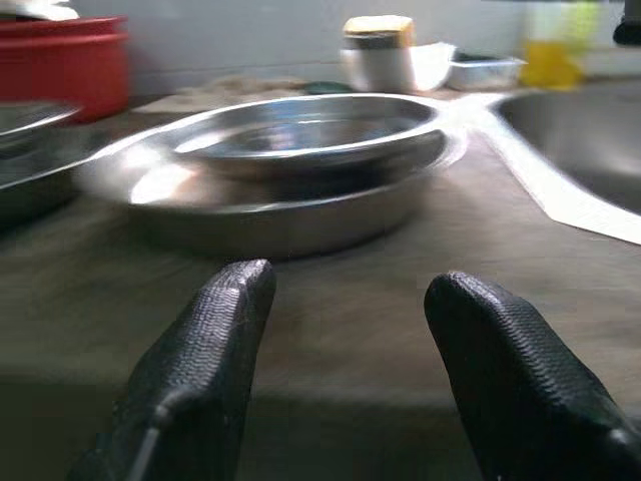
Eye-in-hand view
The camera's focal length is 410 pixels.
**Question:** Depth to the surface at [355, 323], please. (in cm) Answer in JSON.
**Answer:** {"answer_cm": 13.6}

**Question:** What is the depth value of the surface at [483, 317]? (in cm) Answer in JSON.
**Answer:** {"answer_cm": 7.7}

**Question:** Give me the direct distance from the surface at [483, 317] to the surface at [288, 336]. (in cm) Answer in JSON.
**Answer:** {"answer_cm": 7.1}

